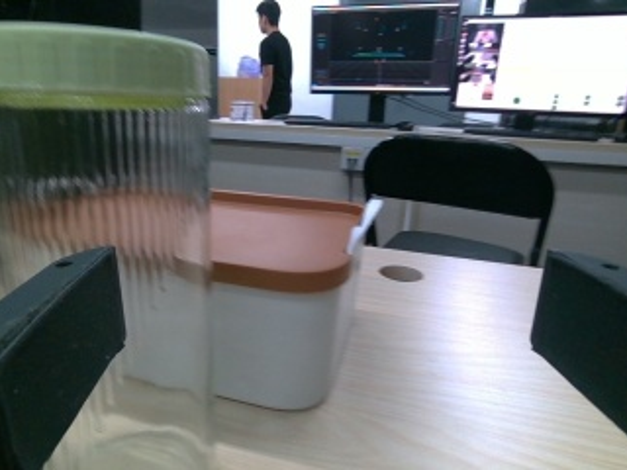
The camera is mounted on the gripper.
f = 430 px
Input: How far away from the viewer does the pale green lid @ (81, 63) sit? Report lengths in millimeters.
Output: Roughly 111 mm
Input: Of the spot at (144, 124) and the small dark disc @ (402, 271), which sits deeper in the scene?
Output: The small dark disc @ (402, 271)
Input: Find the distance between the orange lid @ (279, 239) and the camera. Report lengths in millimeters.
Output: Roughly 296 mm
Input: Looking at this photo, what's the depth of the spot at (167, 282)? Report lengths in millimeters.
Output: Roughly 142 mm
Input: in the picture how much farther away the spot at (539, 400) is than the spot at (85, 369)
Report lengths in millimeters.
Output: Roughly 216 mm
